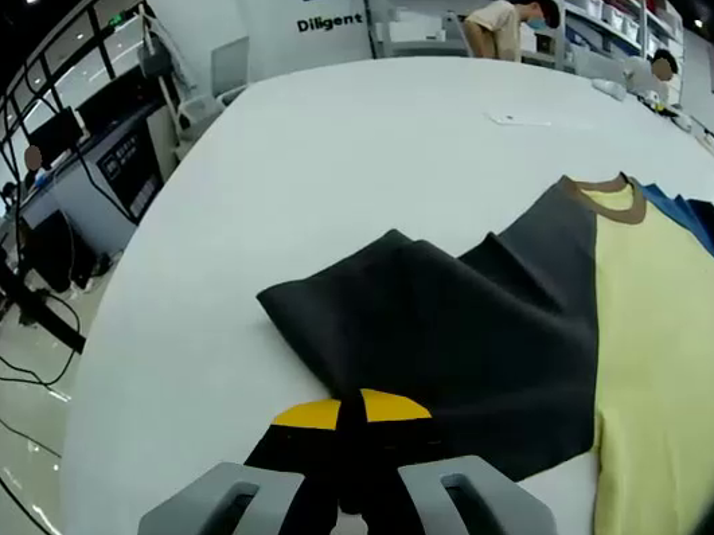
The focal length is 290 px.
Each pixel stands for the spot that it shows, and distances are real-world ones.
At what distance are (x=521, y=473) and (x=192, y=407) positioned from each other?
16.9 cm

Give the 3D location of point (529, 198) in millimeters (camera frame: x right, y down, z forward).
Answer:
(147, -58, 206)

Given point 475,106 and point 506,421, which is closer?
point 506,421

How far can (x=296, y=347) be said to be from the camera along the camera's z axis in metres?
0.136

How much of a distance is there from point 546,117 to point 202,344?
52.0 centimetres

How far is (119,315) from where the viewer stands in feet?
0.580

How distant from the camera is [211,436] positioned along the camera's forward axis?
11.6 cm

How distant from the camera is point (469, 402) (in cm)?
11.1

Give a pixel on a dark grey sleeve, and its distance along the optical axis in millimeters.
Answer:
(465, 335), 131 millimeters

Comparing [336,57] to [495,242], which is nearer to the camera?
[495,242]

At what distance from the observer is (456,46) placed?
1.477 m

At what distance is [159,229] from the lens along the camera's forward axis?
0.807ft

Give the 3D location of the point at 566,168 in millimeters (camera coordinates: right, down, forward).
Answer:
(229, -105, 234)

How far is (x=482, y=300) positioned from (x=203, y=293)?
0.179m

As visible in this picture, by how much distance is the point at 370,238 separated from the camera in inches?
7.68

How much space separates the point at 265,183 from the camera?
264 millimetres

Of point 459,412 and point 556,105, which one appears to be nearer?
point 459,412

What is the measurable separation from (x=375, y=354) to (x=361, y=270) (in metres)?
0.050

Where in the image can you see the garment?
[667,348]
